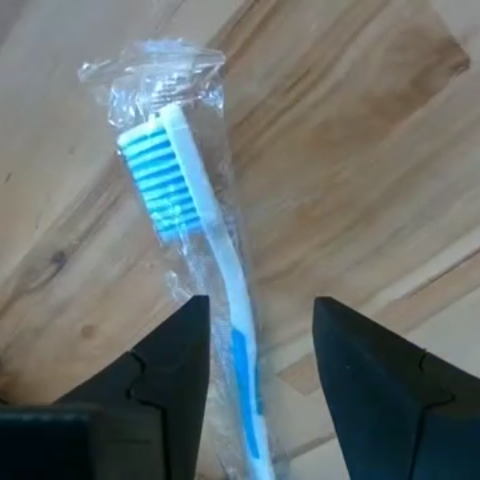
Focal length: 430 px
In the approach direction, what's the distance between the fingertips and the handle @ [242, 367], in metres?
Projected onto the approach axis, the distance from the fingertips to the handle @ [242, 367] comes to 0.018 m.
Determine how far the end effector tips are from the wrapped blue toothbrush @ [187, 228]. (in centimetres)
The wrapped blue toothbrush @ [187, 228] is located 2.9 cm from the end effector's fingertips.
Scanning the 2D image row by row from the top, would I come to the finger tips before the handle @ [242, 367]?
Yes.
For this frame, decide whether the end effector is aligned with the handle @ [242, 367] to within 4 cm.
yes
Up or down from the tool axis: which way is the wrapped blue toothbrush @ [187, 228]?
In the gripper's frame, the vertical direction toward the wrapped blue toothbrush @ [187, 228] is up.
